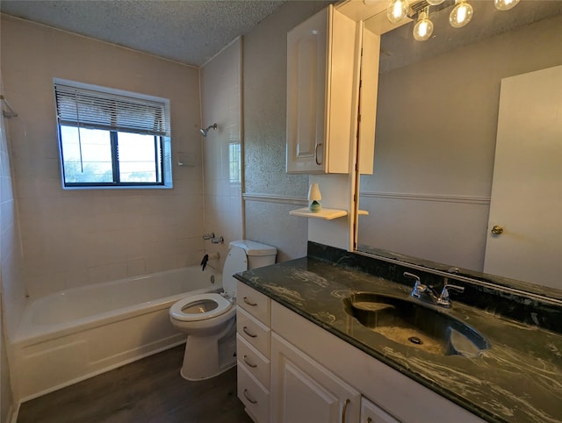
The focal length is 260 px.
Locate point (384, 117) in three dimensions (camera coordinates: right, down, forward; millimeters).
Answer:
(517, -473, 1327)

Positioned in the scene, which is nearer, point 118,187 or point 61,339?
point 61,339

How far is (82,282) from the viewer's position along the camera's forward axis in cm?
231

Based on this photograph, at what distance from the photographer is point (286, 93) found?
1.63 m

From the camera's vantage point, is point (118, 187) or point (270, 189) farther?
point (118, 187)

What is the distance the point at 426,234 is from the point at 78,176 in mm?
2684

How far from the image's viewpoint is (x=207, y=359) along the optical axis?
1.81m

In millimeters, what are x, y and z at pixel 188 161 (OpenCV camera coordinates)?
(-958, -513, 2738)

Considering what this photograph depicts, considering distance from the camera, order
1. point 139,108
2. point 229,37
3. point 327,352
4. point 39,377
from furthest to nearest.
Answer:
point 139,108, point 229,37, point 39,377, point 327,352

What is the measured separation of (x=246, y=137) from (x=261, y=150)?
9.2 inches

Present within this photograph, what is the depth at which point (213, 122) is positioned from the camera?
8.53 ft

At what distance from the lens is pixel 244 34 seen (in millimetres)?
2072

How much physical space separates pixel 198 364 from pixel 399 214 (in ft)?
5.28

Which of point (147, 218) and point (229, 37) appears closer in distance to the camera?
point (229, 37)

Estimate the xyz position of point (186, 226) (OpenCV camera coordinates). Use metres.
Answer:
(-1.00, 0.16, 2.82)

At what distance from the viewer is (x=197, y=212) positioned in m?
2.87

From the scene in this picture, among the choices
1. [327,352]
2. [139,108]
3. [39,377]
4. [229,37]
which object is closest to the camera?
[327,352]

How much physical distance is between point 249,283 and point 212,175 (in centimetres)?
168

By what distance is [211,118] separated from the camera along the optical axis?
8.63 ft

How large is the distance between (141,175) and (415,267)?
8.32ft

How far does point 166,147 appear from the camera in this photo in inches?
106

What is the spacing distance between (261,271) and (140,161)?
6.33 feet

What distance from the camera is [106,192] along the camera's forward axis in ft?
7.72
